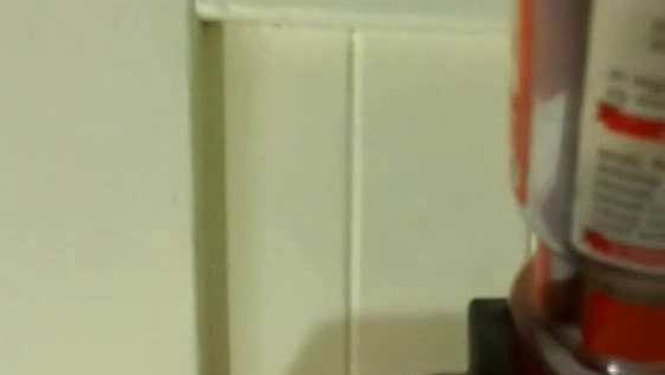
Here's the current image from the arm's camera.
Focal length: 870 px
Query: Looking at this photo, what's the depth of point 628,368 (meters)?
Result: ~0.132 m
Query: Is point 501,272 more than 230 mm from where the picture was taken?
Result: yes
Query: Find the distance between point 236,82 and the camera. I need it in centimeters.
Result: ~37.3 cm
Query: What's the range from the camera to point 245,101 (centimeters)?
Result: ~37.4 cm
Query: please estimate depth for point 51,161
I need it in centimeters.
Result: ~36.6 cm
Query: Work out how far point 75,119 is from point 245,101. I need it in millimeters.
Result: ~65 mm
